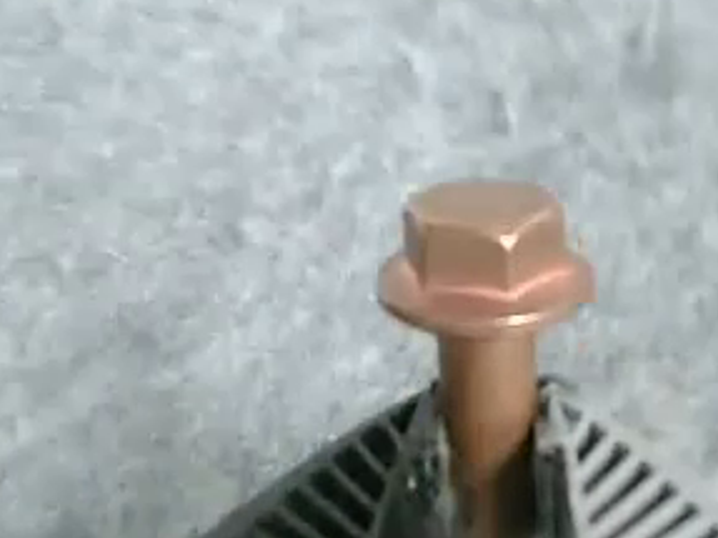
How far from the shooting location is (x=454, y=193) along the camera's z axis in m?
0.128

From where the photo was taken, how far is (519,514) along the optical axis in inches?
5.16

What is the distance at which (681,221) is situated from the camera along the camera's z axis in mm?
225

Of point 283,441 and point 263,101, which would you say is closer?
point 283,441

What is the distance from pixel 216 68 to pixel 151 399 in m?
0.080

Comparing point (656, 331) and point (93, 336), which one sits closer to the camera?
point (656, 331)

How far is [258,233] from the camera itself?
0.805ft

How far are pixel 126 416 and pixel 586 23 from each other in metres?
0.130

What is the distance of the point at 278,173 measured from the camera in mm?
251

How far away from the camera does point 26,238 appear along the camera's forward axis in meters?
0.258

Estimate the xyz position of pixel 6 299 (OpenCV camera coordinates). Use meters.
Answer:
(-0.074, 0.006, 0.253)

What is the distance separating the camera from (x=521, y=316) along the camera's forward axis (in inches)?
4.64

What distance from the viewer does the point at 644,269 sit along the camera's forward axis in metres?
0.222

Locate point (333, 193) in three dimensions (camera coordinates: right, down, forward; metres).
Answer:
(-0.005, -0.016, 0.246)

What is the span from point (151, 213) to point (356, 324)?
55 millimetres

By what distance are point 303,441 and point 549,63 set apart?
0.098 m
